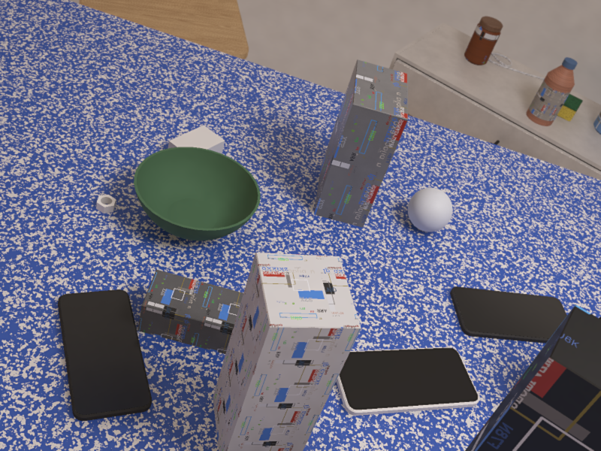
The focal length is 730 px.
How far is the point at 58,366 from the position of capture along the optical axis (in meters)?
0.668

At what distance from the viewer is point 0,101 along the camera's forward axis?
3.033 feet

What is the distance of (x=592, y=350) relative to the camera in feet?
1.443

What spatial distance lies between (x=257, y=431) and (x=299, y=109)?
594 mm

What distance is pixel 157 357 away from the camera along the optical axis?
70.2cm

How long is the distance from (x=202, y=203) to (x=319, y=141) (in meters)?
0.237

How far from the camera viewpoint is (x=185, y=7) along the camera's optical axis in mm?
2021

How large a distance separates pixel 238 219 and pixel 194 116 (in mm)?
227

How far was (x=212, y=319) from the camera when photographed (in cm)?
70.1

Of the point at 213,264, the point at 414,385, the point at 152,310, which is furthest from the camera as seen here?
the point at 213,264

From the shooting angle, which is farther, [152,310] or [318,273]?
[152,310]

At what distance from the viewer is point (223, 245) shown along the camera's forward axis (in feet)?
2.743

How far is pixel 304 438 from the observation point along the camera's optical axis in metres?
0.623

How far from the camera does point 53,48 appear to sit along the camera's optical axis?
1.041 metres

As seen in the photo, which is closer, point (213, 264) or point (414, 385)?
point (414, 385)

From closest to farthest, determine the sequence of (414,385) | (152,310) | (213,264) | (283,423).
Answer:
(283,423), (152,310), (414,385), (213,264)

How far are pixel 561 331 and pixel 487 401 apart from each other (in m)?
0.340

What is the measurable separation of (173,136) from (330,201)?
23.2 cm

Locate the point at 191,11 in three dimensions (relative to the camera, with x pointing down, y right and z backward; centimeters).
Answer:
(-58.9, -30.1, -201.0)

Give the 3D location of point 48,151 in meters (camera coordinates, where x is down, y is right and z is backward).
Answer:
(-0.089, -0.304, -0.879)

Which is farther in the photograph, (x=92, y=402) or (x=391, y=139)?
(x=391, y=139)

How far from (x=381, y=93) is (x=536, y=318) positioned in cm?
32.3

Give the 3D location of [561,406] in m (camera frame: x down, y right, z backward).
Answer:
(0.109, 0.157, -0.440)
